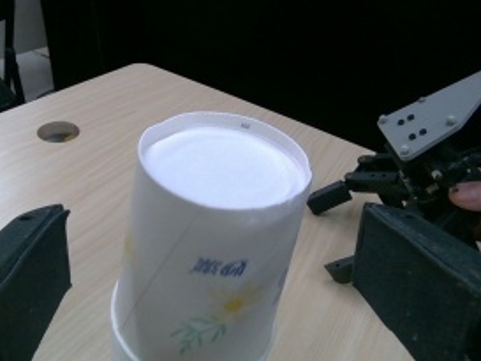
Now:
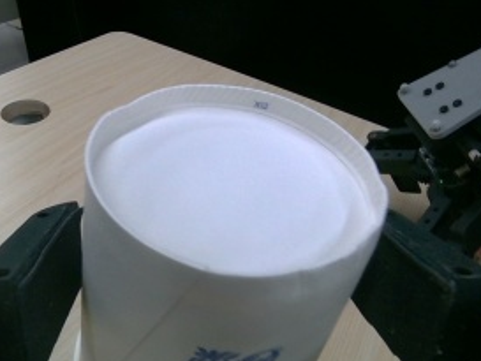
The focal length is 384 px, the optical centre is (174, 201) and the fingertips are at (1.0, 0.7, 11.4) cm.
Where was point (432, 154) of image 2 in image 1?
[406, 174]
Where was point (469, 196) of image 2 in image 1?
[438, 210]
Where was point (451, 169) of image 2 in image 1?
[423, 188]
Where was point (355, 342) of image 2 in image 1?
[339, 334]
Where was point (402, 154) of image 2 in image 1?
[386, 175]
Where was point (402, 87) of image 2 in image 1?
[381, 118]
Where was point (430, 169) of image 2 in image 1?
[408, 188]
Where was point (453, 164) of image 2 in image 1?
[425, 183]
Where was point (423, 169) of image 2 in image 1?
[403, 188]
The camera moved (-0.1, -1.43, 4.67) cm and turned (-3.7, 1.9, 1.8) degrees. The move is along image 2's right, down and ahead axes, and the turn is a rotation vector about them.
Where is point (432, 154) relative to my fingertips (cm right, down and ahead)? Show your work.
Match in image 1: (406, 174)
Lens distortion: small
Without the rotation = (406, 174) rotated by (3.7, -1.9, -1.8) degrees = (389, 143)
Shift in x = 389 - 432 = -43 px
Pixels from centre = 389 - 174 = 215 px
Depth = (focal length * move right - pixels from centre * move ahead) / shift = (384 * (-0.1) - 215 * 4.67) / (-43) = (-38.4 - 1004.05) / (-43) = -1042.45 / (-43) = 24.2 cm
Right of the camera = (x - centre x) * depth / focal length = (432 - 174) * 24.2 / 384 = 16.3 cm
Down from the camera = (y - centre y) * depth / focal length = (154 - 201) * 24.2 / 384 = -3.0 cm
Offset = (right, down, depth) - fingertips = (16.3, -3.0, 24.2) - (1.0, 0.7, 11.4) = (15.3, -3.7, 12.8) cm
Between the fingers? no
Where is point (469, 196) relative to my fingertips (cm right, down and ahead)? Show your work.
Match in image 1: (438, 210)
Lens distortion: small
Without the rotation = (438, 210) rotated by (3.7, -1.9, -1.8) degrees = (420, 177)
Shift in x = 420 - 469 = -49 px
Pixels from centre = 420 - 174 = 246 px
Depth = (focal length * move right - pixels from centre * move ahead) / shift = (384 * (-0.1) - 246 * 4.67) / (-49) = (-38.4 - 1148.82) / (-49) = -1187.22 / (-49) = 24.2 cm
Right of the camera: about 18.8 cm
Down from the camera: about -0.3 cm
Offset = (right, down, depth) - fingertips = (18.8, -0.3, 24.2) - (1.0, 0.7, 11.4) = (17.8, -1.0, 12.8) cm
Between the fingers? no
